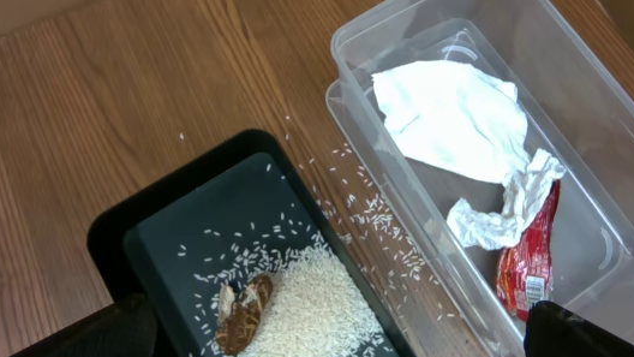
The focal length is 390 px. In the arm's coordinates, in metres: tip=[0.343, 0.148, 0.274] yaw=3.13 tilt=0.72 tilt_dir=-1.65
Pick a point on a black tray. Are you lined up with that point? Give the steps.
Black tray: pixel (222, 194)
Spot straight below the gripper: (324, 292)
Offset right in the image ≈ -0.101 m
Offset up in the image ≈ 0.093 m
Image right, in the arm's axes = (cos(yaw), sin(yaw)) = (cos(3.13), sin(3.13)) = (-1.000, 0.012)
Image up, in the arm's axes = (-sin(yaw), cos(yaw)) = (-0.012, -1.000)
Move = offset right × image right + offset up × image up = -0.101 × (-1.000, 0.012) + 0.093 × (-0.012, -1.000) = (0.100, -0.094) m
New position = tip + move = (0.343, 0.148) + (0.100, -0.094) = (0.443, 0.054) m
Distance to move = √(0.100² + (-0.094)²) = 0.137 m
Lined up (within 0.02 m)? 0.137 ≥ 0.02, so no
